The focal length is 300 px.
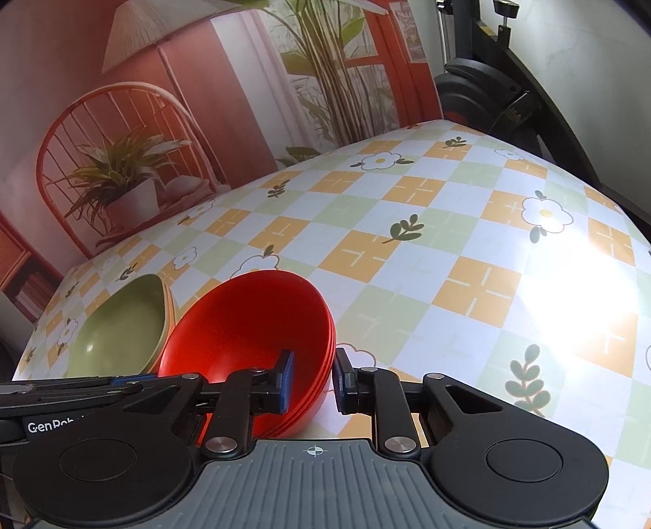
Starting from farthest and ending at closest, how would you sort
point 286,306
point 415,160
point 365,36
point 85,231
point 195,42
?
point 85,231
point 365,36
point 195,42
point 415,160
point 286,306

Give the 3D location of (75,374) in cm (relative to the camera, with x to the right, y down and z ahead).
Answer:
(-24.2, 9.3, 23.2)

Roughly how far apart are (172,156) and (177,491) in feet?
2.131

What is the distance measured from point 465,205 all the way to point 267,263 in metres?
0.210

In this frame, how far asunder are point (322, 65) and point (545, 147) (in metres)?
0.482

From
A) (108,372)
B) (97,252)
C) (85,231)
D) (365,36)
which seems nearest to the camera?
(108,372)

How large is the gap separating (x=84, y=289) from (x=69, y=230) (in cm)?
23.8

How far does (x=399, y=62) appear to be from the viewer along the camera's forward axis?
1.580 feet

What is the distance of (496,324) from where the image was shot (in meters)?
0.177

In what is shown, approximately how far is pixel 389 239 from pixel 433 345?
117 mm

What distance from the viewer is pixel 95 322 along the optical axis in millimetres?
286

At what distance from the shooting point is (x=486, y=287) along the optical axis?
0.199 m

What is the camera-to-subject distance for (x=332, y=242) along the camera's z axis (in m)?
0.295

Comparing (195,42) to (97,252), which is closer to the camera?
(195,42)

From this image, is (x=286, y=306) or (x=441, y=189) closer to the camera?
(x=286, y=306)

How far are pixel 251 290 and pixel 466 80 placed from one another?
701mm

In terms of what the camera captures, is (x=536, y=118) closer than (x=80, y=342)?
No

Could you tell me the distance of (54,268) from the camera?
607mm

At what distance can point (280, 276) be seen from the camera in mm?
179

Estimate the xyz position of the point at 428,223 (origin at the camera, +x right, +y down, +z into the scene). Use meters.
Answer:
(0.110, -0.057, 0.267)

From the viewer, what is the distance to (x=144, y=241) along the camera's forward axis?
487 mm

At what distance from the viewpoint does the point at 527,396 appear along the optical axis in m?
0.136

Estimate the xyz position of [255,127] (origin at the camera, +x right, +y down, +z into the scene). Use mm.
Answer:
(-113, -318, 550)
